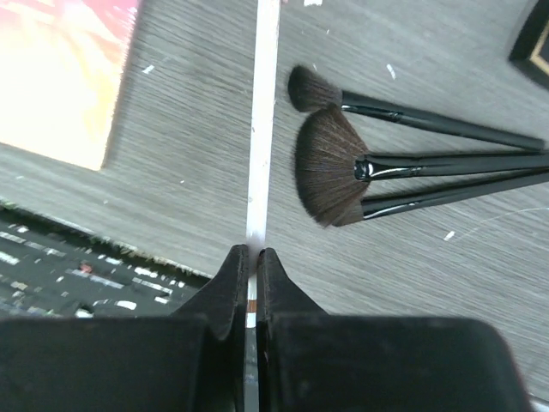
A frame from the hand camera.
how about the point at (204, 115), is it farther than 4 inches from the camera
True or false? true
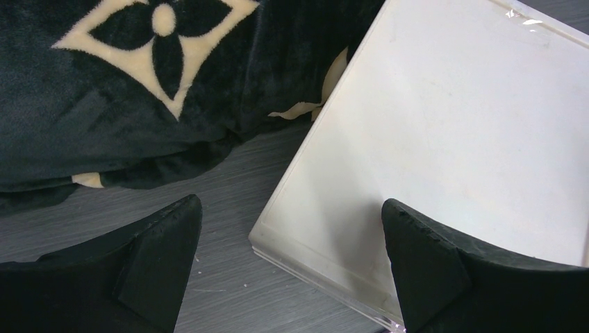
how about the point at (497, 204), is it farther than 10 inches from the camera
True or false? false
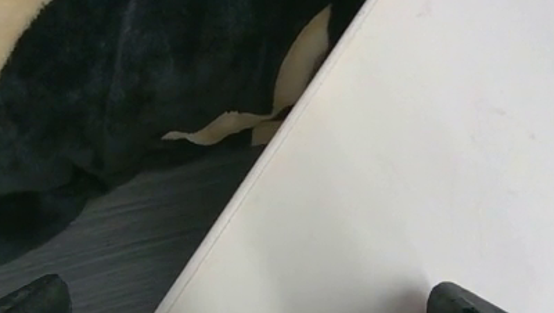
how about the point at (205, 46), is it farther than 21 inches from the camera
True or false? false
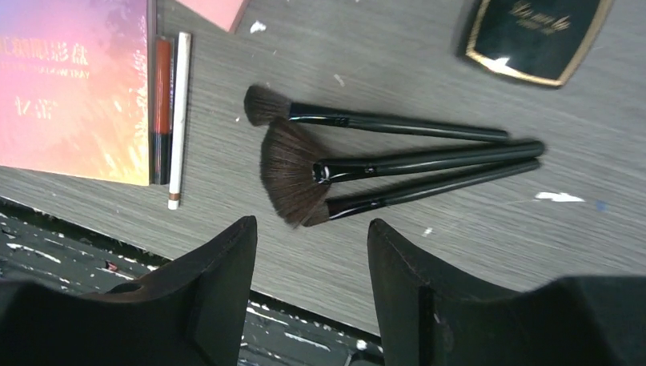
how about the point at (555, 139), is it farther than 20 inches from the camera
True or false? false
